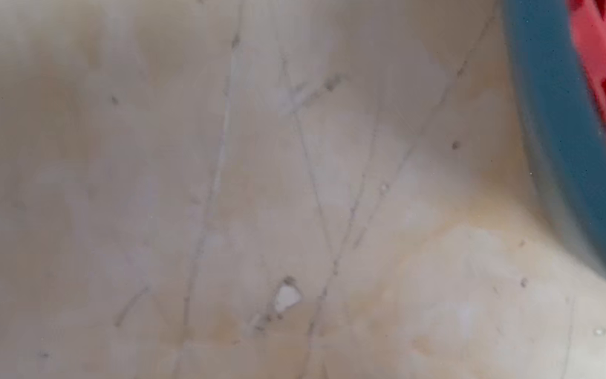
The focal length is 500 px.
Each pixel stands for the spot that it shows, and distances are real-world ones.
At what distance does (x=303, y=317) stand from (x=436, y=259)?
0.033m

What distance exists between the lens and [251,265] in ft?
0.399

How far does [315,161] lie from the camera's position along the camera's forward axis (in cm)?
12.1

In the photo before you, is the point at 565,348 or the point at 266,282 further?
the point at 266,282

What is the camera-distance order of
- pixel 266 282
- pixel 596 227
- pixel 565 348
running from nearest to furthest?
pixel 596 227, pixel 565 348, pixel 266 282

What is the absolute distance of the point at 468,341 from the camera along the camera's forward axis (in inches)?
4.12

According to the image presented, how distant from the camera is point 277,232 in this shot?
12.1cm

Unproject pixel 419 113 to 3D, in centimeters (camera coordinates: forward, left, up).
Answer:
(11.6, -2.7, 1.6)

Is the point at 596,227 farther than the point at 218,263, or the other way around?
the point at 218,263

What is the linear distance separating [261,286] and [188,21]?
6.0cm

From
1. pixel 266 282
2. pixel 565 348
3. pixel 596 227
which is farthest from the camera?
pixel 266 282

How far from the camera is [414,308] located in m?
0.109

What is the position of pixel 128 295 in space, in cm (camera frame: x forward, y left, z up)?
(12.8, 3.8, -2.4)

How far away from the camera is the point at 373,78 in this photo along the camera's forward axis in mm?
120

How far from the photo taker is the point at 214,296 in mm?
123

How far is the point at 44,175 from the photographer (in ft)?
0.451

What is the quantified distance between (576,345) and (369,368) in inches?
1.87

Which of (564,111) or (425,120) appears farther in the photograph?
(425,120)

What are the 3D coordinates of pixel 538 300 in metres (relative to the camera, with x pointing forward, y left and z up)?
(0.101, -0.052, -0.023)

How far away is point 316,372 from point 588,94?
0.087m

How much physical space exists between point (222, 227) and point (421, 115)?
0.052 meters

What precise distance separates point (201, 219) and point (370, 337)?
4.6 cm

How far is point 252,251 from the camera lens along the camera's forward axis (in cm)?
12.2
